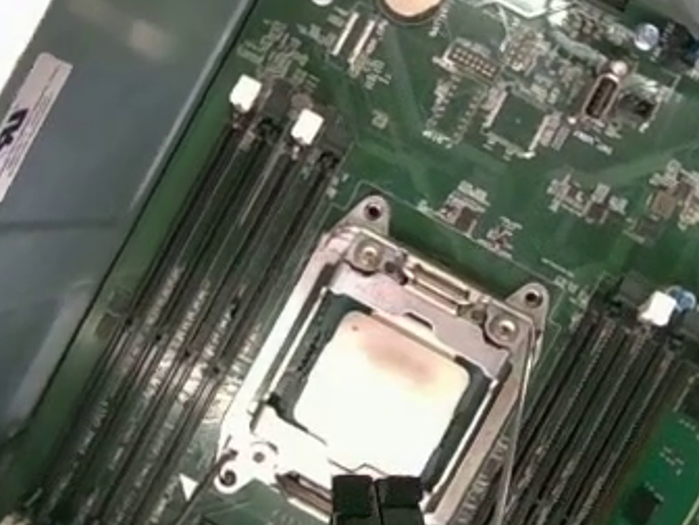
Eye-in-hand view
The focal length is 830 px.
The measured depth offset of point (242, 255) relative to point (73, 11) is 12 centimeters.
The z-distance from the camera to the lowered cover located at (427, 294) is 25 centimeters.
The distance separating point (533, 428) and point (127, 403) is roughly 12 centimeters.
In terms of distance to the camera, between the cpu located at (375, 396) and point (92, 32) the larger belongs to the cpu located at (375, 396).
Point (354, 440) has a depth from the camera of 25 centimeters.
